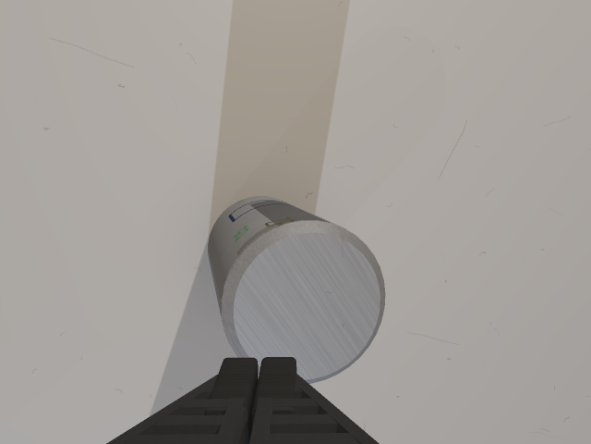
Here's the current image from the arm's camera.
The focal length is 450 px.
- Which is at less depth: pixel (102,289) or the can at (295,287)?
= can at (295,287)
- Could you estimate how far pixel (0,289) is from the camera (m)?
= 0.256
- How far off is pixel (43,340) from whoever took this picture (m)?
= 0.265
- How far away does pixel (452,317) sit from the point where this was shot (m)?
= 0.329
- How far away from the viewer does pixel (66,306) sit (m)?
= 0.265
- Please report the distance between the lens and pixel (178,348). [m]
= 0.284
